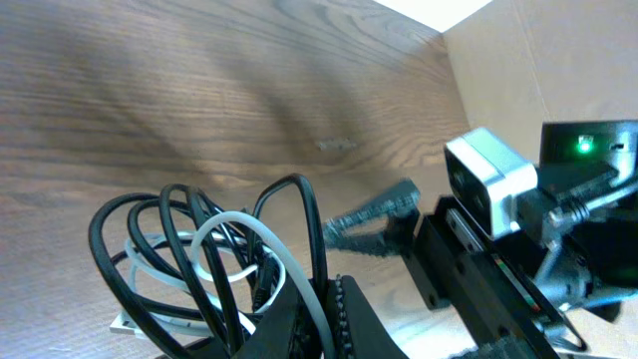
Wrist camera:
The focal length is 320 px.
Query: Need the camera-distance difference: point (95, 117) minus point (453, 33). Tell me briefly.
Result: Around -55.1 centimetres, I think.
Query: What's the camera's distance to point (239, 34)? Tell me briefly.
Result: Roughly 40.6 centimetres from the viewpoint.
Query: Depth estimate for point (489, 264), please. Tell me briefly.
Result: That's 17.6 centimetres.
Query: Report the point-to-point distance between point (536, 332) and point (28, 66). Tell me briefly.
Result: Just about 38.5 centimetres.
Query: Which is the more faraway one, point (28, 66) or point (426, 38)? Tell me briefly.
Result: Point (426, 38) is farther.
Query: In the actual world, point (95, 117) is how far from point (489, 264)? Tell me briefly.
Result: Around 32.1 centimetres, point to point.
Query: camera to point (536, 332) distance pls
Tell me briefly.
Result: Its depth is about 14.7 centimetres.
